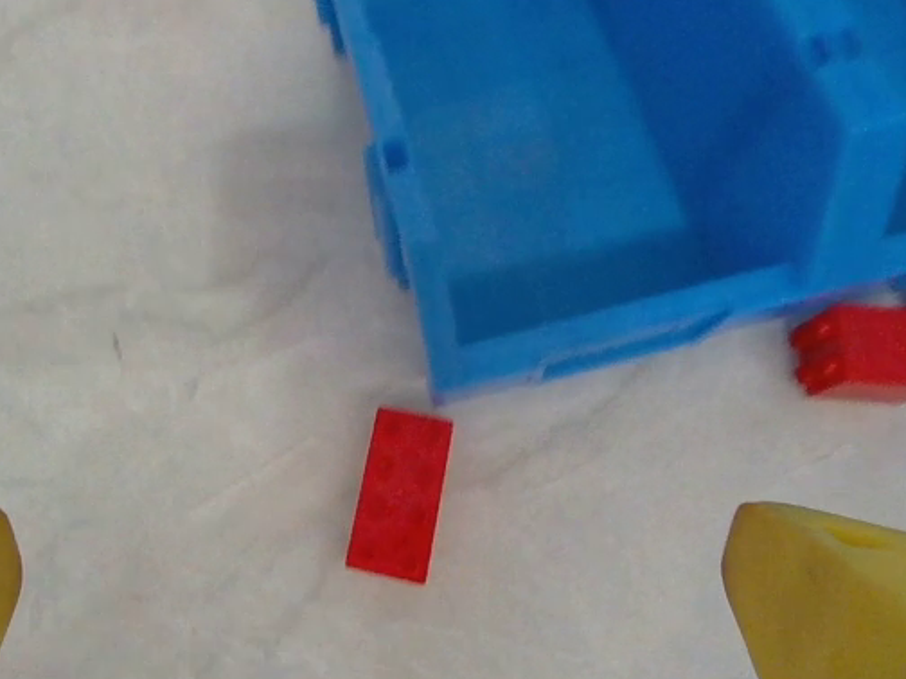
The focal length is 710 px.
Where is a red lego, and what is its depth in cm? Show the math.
Pixel: (399, 498)
Endpoints: (385, 574), (416, 416)
Size in pixels = sqrt((416 - 385)^2 + (574 - 416)^2) = 161 px
True size ≈ 6.1 cm
Distance = focal length * true size / size in pixels = 710 * 6.1 / 161 = 26.9 cm
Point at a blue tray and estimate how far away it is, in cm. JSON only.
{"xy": [651, 67], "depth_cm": 31.7}
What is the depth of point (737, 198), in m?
0.28
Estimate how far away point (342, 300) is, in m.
0.33
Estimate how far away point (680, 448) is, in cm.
29.2
